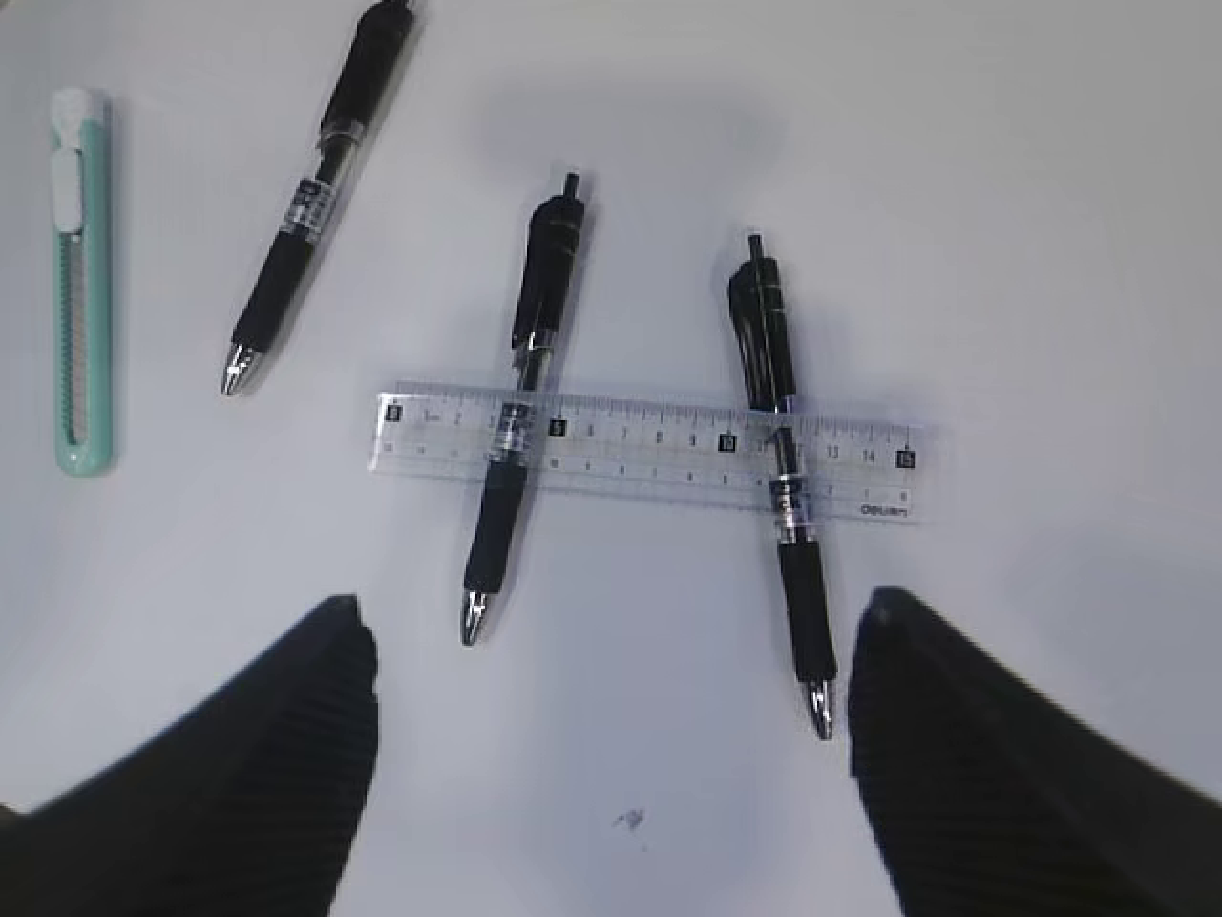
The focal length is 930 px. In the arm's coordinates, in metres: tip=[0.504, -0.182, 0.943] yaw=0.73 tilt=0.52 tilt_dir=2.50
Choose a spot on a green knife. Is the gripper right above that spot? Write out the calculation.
Green knife: at (83, 276)
Where the gripper would land: (654, 548)
Gap right in the picture ~ -0.182 m
Gap up in the picture ~ 0.088 m
Picture right, in the arm's axes = (cos(yaw), sin(yaw)) = (cos(0.73), sin(0.73)) = (0.745, 0.667)
Picture up, in the arm's axes = (-sin(yaw), cos(yaw)) = (-0.667, 0.745)
Move = gap right * picture right + gap up * picture up = -0.182 * (0.745, 0.667) + 0.088 * (-0.667, 0.745) = (-0.194, -0.056) m
New position = tip + move = (0.504, -0.182) + (-0.194, -0.056) = (0.310, -0.238) m
Distance to move = sqrt((-0.194)**2 + (-0.056)**2) = 0.202 m
Lined up (within 0.02 m)? 0.202 >= 0.02, so no
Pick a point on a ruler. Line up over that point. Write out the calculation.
Ruler: at (652, 453)
Where the gripper would land: (654, 548)
Gap right in the picture ~ -0.001 m
Gap up in the picture ~ 0.028 m
Picture right, in the arm's axes = (cos(yaw), sin(yaw)) = (cos(0.73), sin(0.73)) = (0.745, 0.667)
Picture up, in the arm's axes = (-sin(yaw), cos(yaw)) = (-0.667, 0.745)
Move = gap right * picture right + gap up * picture up = -0.001 * (0.745, 0.667) + 0.028 * (-0.667, 0.745) = (-0.019, 0.020) m
New position = tip + move = (0.504, -0.182) + (-0.019, 0.020) = (0.485, -0.162) m
Distance to move = sqrt((-0.019)**2 + 0.020**2) = 0.028 m
Already lined up (within 0.02 m)? 0.028 >= 0.02, so no
